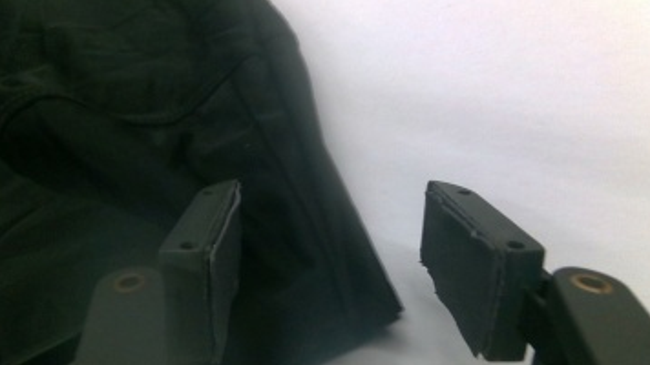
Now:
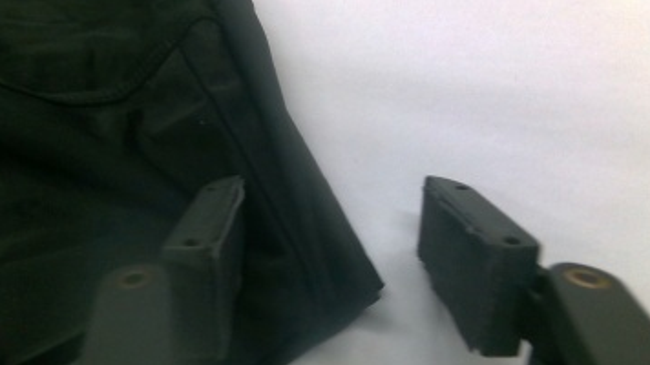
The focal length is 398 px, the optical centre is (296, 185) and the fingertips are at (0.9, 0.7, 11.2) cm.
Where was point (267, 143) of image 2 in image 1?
[304, 169]
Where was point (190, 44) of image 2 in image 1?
[240, 77]
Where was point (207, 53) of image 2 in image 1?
[254, 86]
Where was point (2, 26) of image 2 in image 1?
[81, 55]
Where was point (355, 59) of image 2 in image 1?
[389, 93]
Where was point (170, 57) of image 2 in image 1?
[221, 87]
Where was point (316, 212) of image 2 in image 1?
[346, 237]
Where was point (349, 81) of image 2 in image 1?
[383, 114]
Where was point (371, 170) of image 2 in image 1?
[400, 201]
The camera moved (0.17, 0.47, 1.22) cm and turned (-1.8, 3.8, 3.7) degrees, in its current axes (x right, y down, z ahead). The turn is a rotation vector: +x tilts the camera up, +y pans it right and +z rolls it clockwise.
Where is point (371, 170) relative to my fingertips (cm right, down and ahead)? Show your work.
Match in image 1: (400, 201)
Lens distortion: small
Without the rotation = (400, 201) rotated by (1.8, -3.8, -3.7) degrees = (373, 183)
Disparity in y = 183 - 170 = 13 px
Pixels from centre = 183 - 185 = -2 px
Depth = (focal length * move down - pixels from centre * move ahead) / disparity = (398 * 0.47 - (-2) * 1.22) / 13 = (187.06 - (-2.44)) / 13 = 189.5 / 13 = 14.6 cm
Right of the camera = (x - centre x) * depth / focal length = (371 - 296) * 14.6 / 398 = 2.8 cm
Down from the camera = (y - centre y) * depth / focal length = (170 - 185) * 14.6 / 398 = -0.6 cm
From the fingertips = (right, down, depth) - fingertips = (2.8, -0.6, 14.6) - (0.9, 0.7, 11.2) = (1.9, -1.3, 3.4) cm
Between the fingers? no
